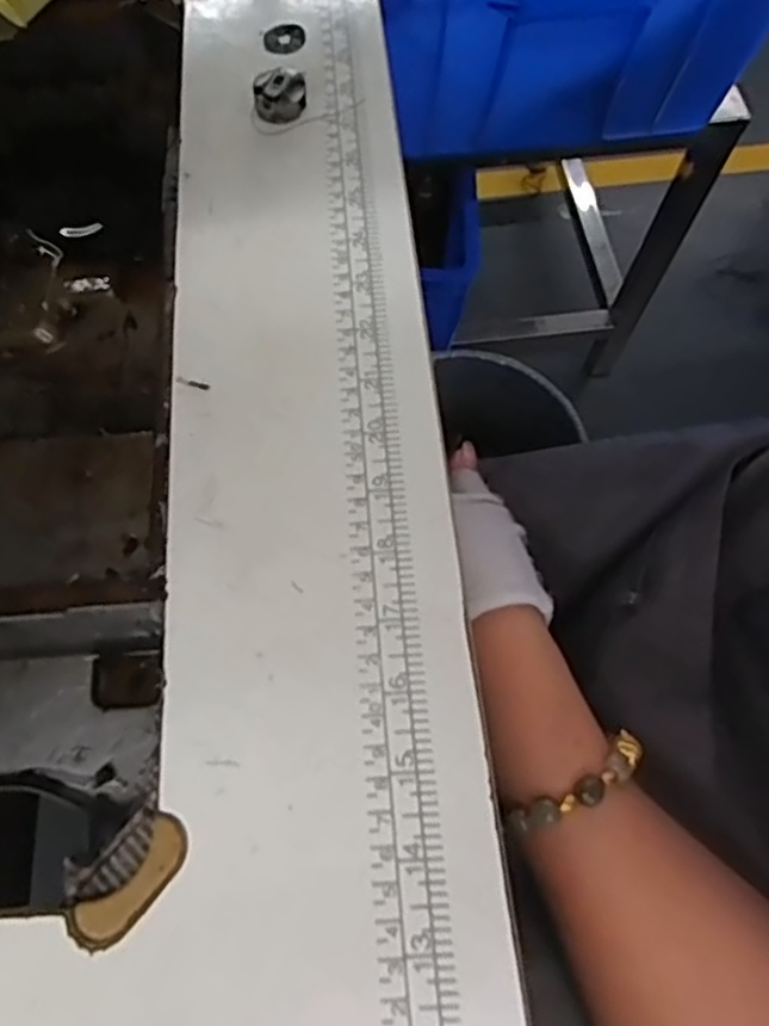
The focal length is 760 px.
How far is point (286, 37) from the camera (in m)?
0.425
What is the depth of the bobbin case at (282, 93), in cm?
39.2
